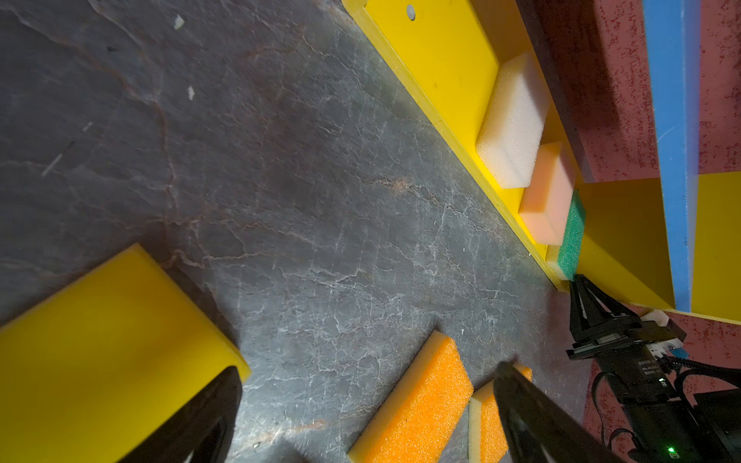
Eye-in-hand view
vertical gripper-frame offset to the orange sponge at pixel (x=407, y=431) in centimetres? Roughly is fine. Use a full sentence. The vertical component of the orange sponge at pixel (x=407, y=431)'s offset from the gripper axis, in the wrist image, is 13 centimeters down.
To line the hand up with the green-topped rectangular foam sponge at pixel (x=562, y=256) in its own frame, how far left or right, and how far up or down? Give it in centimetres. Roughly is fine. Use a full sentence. The sideways and vertical offset from the gripper's axis to the green-topped rectangular foam sponge at pixel (x=562, y=256) is 28 centimeters to the right and 11 centimeters down.
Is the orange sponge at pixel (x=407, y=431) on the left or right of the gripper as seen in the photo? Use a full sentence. The orange sponge at pixel (x=407, y=431) lies to the gripper's right.
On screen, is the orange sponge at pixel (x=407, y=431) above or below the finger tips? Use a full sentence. In the image, the orange sponge at pixel (x=407, y=431) is below the finger tips.
